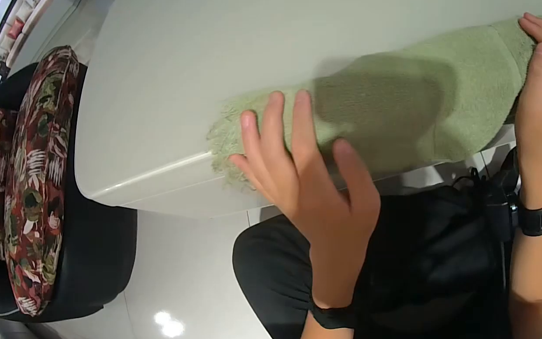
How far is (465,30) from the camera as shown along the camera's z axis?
0.514 ft

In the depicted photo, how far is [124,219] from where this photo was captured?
0.784 m

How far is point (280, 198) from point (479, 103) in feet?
0.627

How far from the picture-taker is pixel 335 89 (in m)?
0.188

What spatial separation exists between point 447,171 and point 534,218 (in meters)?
0.351

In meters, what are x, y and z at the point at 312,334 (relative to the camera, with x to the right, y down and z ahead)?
(0.051, 0.223, 0.308)

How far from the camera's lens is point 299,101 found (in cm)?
19.9

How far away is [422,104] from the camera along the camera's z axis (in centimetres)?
17.6

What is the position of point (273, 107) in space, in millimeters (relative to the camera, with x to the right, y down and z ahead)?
(2, -49, 206)

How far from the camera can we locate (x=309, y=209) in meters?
0.211

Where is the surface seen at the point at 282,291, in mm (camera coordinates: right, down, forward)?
(14, 181, 369)

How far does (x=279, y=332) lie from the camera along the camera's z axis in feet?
1.318

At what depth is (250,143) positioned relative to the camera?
8.28 inches

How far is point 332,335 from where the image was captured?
29.5cm
